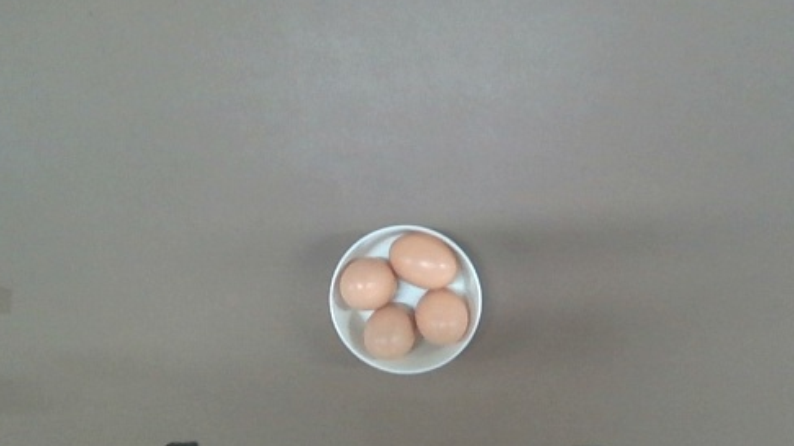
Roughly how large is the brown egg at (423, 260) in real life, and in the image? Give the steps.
Real size ≈ 5.6 cm
Opposite edges: (392, 244), (455, 276)
Apparent size = sqrt((455 - 392)^2 + (276 - 244)^2) = 71 px
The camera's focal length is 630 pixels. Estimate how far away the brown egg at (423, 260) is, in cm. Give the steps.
Distance = focal length * real size / apparent size = 630 * 5.6 / 71 = 49.7 cm
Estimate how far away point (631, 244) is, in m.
0.53
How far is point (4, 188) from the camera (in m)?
0.54
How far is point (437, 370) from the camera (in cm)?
55.1
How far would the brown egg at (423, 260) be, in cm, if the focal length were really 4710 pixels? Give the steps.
Distance = focal length * real size / apparent size = 4710 * 5.6 / 71 = 371.5 cm
